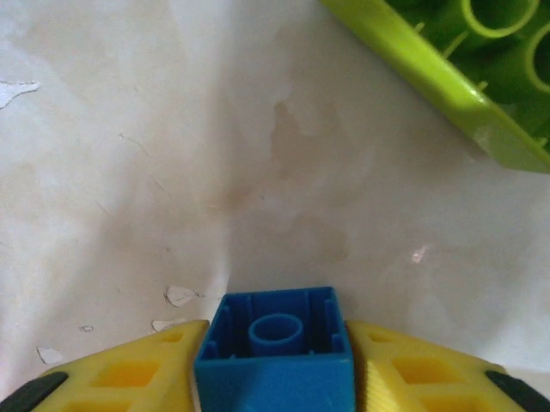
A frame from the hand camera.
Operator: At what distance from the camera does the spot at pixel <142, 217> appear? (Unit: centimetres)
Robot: Approximately 9.4 cm
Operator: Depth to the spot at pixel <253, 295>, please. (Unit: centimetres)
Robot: Approximately 9.3 cm
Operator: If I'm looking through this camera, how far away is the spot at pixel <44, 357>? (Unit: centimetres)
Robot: Approximately 10.5 cm
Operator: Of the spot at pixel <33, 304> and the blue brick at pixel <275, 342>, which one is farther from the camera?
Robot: The spot at pixel <33, 304>
